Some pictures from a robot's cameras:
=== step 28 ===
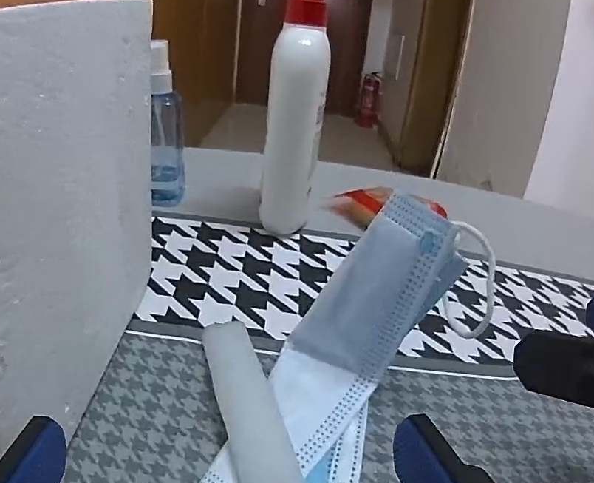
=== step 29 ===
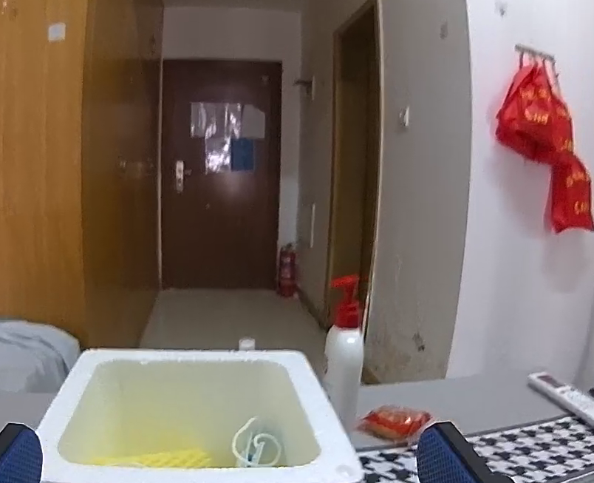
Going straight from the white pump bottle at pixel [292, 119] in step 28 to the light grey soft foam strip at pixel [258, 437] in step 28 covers 20cm.
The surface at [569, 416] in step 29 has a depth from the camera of 56cm.
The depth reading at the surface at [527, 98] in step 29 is 138cm.
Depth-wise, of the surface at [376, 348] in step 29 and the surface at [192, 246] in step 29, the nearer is the surface at [376, 348] in step 29.
